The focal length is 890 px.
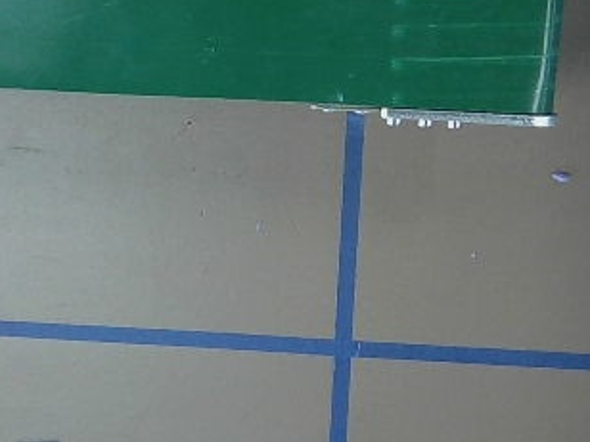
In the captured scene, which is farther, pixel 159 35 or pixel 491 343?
pixel 491 343

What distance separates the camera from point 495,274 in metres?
0.516

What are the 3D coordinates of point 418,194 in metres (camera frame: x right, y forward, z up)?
(0.070, 0.503, 0.015)

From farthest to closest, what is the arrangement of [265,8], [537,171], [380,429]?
1. [380,429]
2. [537,171]
3. [265,8]

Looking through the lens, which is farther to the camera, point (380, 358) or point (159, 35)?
point (380, 358)

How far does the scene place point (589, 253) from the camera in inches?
20.08

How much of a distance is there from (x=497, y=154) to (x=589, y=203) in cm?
5.9

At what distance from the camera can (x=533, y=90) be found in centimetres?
41.0

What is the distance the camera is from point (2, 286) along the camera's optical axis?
20.90 inches

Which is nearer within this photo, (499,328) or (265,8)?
(265,8)

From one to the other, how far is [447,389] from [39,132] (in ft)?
0.924

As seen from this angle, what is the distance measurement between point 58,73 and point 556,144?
0.269 meters

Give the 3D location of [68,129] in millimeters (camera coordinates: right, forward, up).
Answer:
(-130, 500, 52)

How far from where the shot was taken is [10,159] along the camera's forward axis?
0.507 m

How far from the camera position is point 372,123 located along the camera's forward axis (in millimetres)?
492

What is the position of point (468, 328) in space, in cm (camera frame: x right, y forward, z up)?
(10.0, 52.7, -6.1)

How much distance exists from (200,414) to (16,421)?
0.378 feet

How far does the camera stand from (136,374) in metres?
0.545

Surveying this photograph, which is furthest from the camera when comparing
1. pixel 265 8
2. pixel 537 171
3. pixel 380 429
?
pixel 380 429

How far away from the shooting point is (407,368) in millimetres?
536

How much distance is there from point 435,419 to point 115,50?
0.959ft

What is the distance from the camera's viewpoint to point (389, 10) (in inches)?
15.83

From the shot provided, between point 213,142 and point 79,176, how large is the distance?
81 mm
